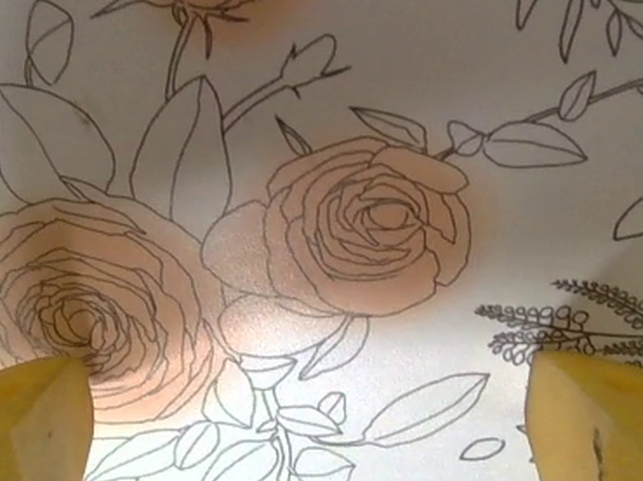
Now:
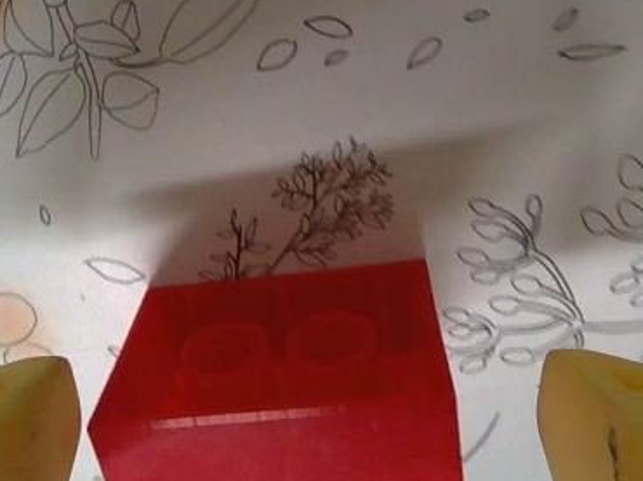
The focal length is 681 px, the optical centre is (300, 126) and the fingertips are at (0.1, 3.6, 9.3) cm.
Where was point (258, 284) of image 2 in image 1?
out of view
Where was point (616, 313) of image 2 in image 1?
out of view
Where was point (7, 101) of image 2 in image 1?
[194, 459]
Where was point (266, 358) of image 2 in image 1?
out of view
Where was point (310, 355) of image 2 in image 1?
out of view
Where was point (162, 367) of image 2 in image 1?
out of view
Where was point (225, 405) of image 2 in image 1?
out of view
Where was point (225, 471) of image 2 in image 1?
out of view
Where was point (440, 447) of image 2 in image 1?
out of view
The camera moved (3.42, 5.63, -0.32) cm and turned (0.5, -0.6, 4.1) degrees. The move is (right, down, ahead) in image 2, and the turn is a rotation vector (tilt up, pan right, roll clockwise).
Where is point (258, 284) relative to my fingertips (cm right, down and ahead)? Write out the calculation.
Match in image 1: out of view, so can't triangulate
Depth ≈ 11.3 cm
Right of the camera = (x - centre x) × depth / focal length = (258 - 300) × 11.3 / 681 = -0.7 cm
Down from the camera = (y - centre y) × depth / focal length = (284 - 126) × 11.3 / 681 = 2.6 cm
Offset = (right, down, depth) - fingertips = (-0.7, 2.6, 11.3) - (0.1, 3.6, 9.3) = (-0.8, -1.0, 2.0) cm
Between the fingers? no
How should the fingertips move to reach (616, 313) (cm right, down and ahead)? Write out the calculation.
Match in image 1: out of view, so can't triangulate
Depth ≈ 11.3 cm
Right of the camera = (x - centre x) × depth / focal length = (616 - 300) × 11.3 / 681 = 5.2 cm
Down from the camera = (y - centre y) × depth / focal length = (313 - 126) × 11.3 / 681 = 3.1 cm
Offset = (right, down, depth) - fingertips = (5.2, 3.1, 11.3) - (0.1, 3.6, 9.3) = (5.1, -0.5, 2.0) cm
Between the fingers? no
